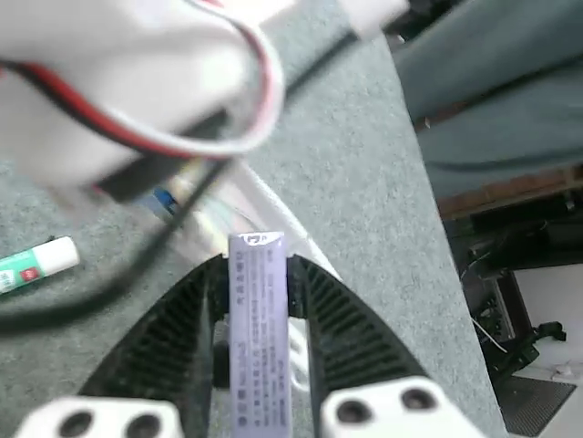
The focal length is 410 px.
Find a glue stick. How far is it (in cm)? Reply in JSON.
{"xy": [27, 266], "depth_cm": 24.9}
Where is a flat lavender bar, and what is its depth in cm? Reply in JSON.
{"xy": [257, 347], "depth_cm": 12.3}
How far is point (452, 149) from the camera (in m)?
0.832
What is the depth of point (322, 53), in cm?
43.2
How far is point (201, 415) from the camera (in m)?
0.088
